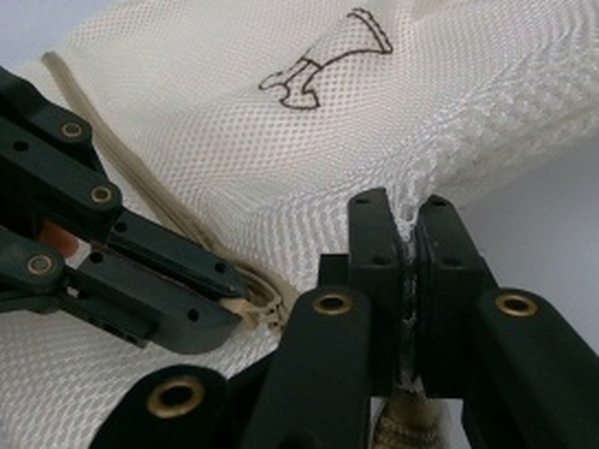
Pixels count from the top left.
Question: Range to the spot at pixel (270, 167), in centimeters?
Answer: Maybe 22.5 centimeters.

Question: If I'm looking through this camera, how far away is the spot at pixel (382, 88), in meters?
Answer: Its depth is about 0.235 meters.

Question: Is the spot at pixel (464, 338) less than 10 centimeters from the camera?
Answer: yes

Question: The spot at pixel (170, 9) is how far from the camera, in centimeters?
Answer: About 35.8 centimeters from the camera.

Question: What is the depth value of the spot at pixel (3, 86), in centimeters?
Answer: The depth is 13.8 centimeters.

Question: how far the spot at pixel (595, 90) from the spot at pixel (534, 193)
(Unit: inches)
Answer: Roughly 2.4 inches.

